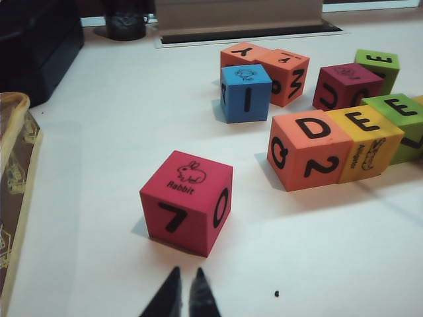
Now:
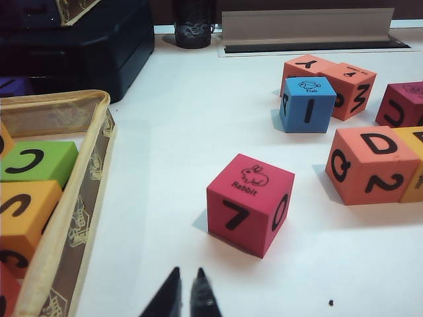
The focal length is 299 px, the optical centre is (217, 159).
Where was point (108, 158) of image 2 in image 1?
[33, 167]
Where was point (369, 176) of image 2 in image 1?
[306, 161]
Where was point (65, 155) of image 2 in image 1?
out of view
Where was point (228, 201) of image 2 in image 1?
[163, 203]
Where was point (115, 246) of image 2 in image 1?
[44, 267]
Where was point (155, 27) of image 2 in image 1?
[83, 19]
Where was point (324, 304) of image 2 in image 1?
[270, 295]
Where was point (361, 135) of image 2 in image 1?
[296, 121]
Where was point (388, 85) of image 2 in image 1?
[321, 68]
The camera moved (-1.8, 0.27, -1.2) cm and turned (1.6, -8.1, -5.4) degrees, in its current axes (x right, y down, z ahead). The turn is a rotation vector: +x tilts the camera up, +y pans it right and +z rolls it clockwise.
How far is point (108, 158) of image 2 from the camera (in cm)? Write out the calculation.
In image 1: (33, 167)
Lens distortion: small
Without the rotation = (33, 167) rotated by (-1.6, 8.1, 5.4) degrees = (87, 160)
Shift in x = 87 - 108 = -21 px
Pixels from centre = 87 - 217 = -130 px
Depth = (focal length × move right - pixels from centre × move ahead) / shift = (299 × (-1.8) - (-130) × (-1.2)) / (-21) = (-538.2 - 156) / (-21) = -694.2 / (-21) = 33.1 cm
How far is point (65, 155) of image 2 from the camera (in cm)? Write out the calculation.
In image 1: out of view, so can't triangulate
Depth ≈ 25.0 cm
